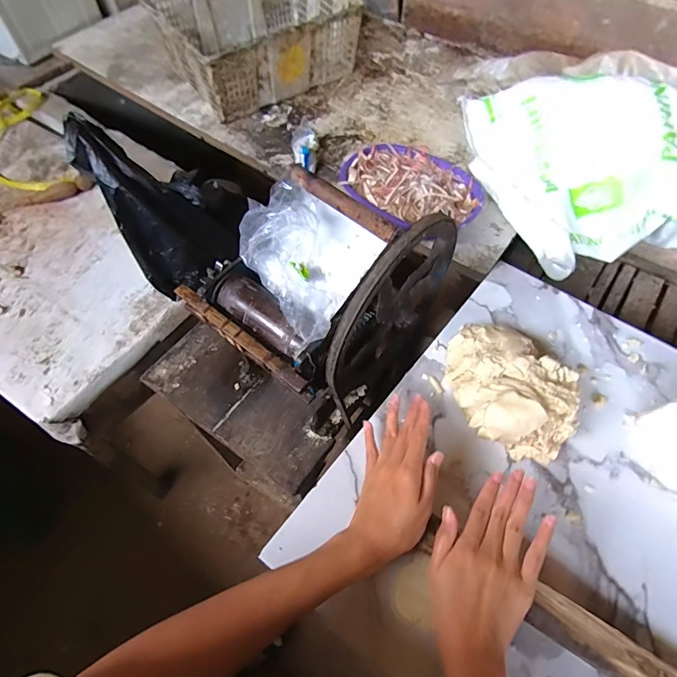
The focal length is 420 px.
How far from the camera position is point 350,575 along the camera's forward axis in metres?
0.326

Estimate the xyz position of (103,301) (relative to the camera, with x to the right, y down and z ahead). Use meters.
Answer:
(-0.475, -0.070, 0.865)

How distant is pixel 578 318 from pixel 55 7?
1.617m

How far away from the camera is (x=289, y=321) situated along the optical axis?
525 mm

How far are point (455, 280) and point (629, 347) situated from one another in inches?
16.28

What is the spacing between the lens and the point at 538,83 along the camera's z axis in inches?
35.24

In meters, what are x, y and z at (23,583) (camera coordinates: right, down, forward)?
(-0.875, 0.687, 1.125)

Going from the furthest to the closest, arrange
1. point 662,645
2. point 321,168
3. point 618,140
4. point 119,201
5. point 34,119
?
point 34,119 > point 321,168 > point 618,140 > point 119,201 > point 662,645

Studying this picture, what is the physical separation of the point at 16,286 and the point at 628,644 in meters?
1.122

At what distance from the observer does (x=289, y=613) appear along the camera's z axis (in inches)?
11.94

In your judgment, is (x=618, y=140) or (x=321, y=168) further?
(x=321, y=168)

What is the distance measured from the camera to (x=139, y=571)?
3.831ft

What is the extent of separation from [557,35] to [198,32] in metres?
0.984

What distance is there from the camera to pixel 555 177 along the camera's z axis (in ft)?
2.912

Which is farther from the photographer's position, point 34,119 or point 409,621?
point 34,119

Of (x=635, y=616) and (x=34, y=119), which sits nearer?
(x=635, y=616)

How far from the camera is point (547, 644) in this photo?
0.349 metres

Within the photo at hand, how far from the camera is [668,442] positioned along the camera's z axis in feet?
1.402

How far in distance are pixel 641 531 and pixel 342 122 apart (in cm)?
109.5

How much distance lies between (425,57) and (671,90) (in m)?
0.688

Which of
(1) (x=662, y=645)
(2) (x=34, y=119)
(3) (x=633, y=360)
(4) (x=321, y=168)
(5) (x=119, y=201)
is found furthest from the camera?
(2) (x=34, y=119)

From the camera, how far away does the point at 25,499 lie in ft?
3.809

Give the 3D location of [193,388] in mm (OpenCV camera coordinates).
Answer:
(-259, 94, 748)
